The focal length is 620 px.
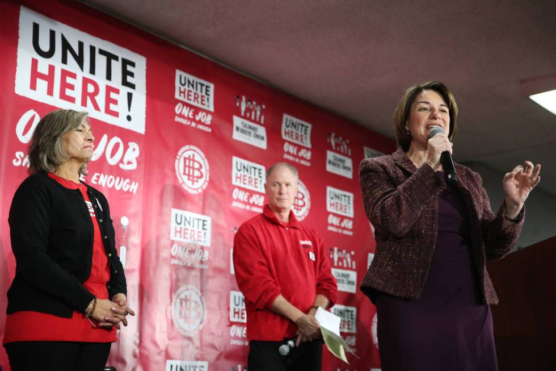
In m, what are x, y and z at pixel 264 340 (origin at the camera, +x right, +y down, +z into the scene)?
(-0.07, 0.81, 3.23)

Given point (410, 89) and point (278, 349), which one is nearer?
point (410, 89)

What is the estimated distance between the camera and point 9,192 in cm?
329

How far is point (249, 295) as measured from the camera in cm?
329

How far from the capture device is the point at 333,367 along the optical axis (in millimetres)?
5188

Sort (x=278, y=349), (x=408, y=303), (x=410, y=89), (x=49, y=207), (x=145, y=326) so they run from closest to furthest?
1. (x=408, y=303)
2. (x=410, y=89)
3. (x=49, y=207)
4. (x=278, y=349)
5. (x=145, y=326)

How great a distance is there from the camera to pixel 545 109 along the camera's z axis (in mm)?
5637

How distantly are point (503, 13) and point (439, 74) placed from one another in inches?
38.7

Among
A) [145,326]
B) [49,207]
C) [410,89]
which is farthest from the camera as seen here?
[145,326]

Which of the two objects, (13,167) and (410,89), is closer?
(410,89)

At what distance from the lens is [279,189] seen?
12.0 ft

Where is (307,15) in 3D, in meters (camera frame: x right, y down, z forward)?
(0.20, -1.13, 4.12)

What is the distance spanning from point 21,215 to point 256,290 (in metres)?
1.30

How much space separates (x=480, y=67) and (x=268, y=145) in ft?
5.85

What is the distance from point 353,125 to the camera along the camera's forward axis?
6.09m

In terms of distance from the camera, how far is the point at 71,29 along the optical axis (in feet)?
12.4

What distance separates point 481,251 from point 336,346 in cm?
140

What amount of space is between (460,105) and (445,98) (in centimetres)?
383

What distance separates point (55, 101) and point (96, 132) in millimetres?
301

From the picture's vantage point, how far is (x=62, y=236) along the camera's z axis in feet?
8.01

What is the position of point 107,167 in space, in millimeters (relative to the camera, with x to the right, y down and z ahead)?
(-1042, -111, 3785)

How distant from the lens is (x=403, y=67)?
4895 mm

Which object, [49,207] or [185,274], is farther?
[185,274]
